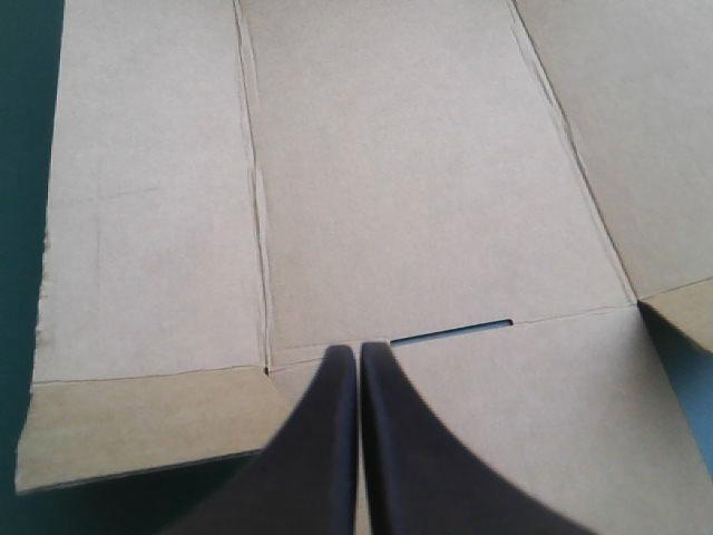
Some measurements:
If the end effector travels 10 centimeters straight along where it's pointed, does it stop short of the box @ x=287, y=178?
Yes.
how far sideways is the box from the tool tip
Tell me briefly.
3.4 centimeters left, approximately.
